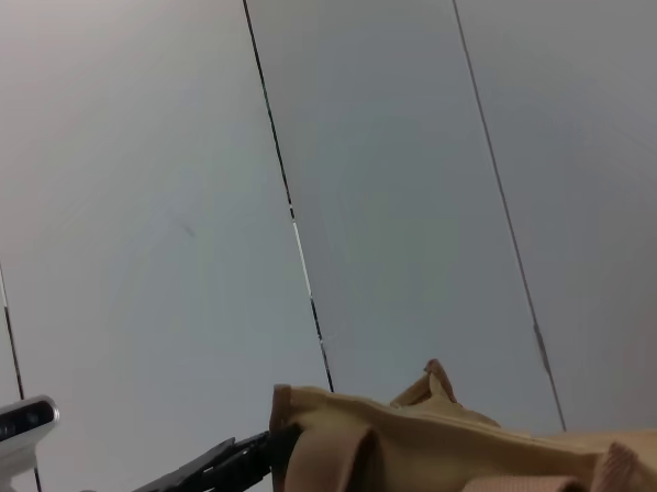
which is nearer, pixel (498, 40) or the grey panelled wall at (386, 179)
Answer:
Looking at pixel (498, 40) and the grey panelled wall at (386, 179), the camera sits closer to pixel (498, 40).
Please tell me the depth of pixel (353, 210) as seen from the camera. Give it in m.
Answer:
From the viewpoint of this photo, pixel (353, 210) is 0.858 m away.
Is pixel (358, 322) less than 1.1 m from the camera? Reply YES or NO.
Answer:
YES
Pixel (511, 145) is how far from the camera? Give it in m.
Answer:
The depth of pixel (511, 145) is 0.643 m.
How much distance lies between pixel (357, 201) and the grey panelled wall at (386, 179), point to point? Give it in m.
Answer:
The actual distance between pixel (357, 201) and the grey panelled wall at (386, 179) is close to 0.063 m.
